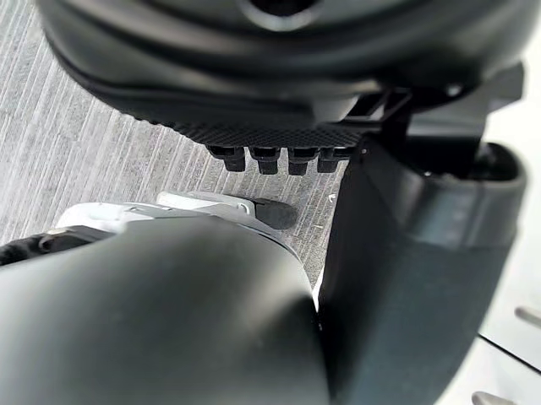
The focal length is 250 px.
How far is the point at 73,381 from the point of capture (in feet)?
0.14

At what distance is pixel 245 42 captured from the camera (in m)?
0.04

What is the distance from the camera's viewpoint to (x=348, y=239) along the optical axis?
6.2 centimetres

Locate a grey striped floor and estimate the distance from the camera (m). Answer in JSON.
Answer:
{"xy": [76, 143], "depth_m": 0.589}

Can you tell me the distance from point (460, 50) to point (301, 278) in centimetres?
7.0

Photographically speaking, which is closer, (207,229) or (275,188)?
(207,229)

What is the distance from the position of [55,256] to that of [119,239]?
1.4 centimetres

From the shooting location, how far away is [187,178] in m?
0.60

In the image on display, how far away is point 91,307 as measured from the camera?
5.3cm

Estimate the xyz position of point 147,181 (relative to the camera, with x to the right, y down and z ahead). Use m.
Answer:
(-0.325, -0.082, 0.601)

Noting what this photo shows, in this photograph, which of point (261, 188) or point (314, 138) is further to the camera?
point (261, 188)

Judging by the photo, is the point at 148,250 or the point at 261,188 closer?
the point at 148,250

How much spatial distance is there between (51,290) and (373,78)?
0.08 m

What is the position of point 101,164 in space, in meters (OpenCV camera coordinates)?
(-0.430, -0.124, 0.595)

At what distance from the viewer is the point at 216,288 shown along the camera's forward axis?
6.5 cm

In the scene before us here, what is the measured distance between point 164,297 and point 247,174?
0.56 meters

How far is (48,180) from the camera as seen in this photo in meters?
0.59

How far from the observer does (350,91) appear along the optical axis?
5.0 centimetres
